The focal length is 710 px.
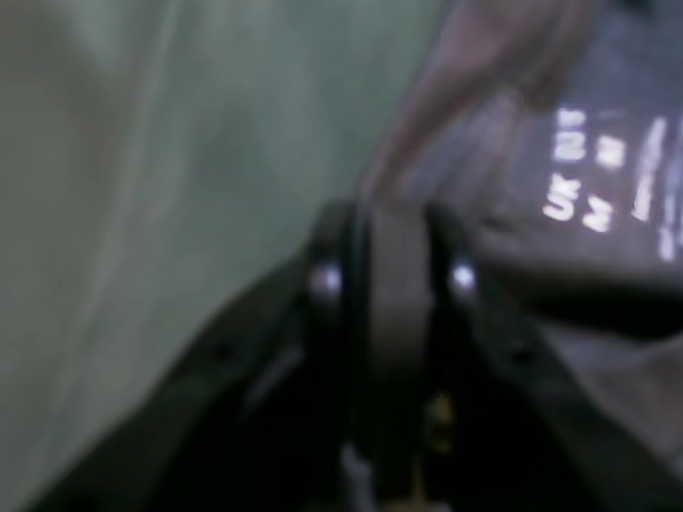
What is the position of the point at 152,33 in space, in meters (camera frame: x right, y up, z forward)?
(-0.042, 0.050, 0.163)

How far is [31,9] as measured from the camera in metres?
0.16

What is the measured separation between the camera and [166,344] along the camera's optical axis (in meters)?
0.15

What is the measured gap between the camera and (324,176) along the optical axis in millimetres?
167

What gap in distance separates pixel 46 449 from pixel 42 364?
1.8 cm

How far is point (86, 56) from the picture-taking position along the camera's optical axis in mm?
160

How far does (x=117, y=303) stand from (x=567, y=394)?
10.6 cm

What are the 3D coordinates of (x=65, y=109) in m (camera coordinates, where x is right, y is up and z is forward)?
(-0.060, 0.032, 0.157)

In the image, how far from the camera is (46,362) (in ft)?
0.49

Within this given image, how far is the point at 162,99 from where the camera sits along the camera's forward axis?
162mm

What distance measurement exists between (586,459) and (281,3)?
134 mm

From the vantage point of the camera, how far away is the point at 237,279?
16.1 cm

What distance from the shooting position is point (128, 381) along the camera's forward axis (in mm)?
153

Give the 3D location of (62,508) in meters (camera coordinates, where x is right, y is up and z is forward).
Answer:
(-0.025, -0.023, 0.064)

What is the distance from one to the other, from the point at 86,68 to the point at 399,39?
0.239 feet

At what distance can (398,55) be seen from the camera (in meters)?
0.17

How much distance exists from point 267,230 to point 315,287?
0.07 meters

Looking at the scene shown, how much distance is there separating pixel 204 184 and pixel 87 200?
0.03 metres
